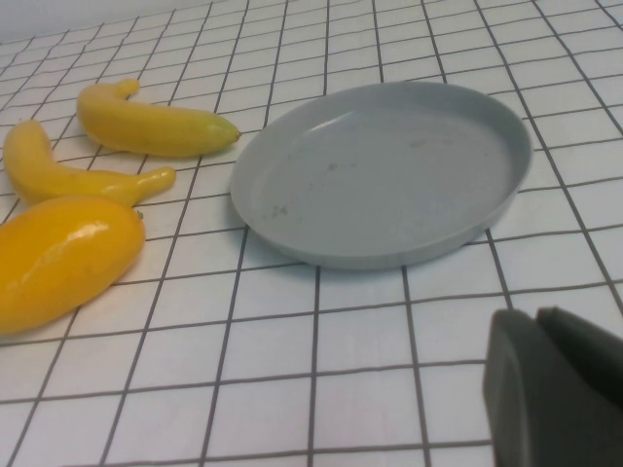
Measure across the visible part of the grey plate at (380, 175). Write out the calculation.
Physical size ≈ 18.4 cm
Edge pixels: (230, 198), (530, 155)
Apparent size = √((530 - 230)² + (198 - 155)²) = 303 px
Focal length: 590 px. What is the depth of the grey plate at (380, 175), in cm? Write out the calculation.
Depth = focal length · physical size / apparent size = 590 · 18.4 / 303 = 35.8 cm
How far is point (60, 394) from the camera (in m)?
0.31
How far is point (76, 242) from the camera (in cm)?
32.9
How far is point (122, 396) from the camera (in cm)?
29.9
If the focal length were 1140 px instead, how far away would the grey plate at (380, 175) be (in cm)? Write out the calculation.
Depth = focal length · physical size / apparent size = 1140 · 18.4 / 303 = 69.2 cm
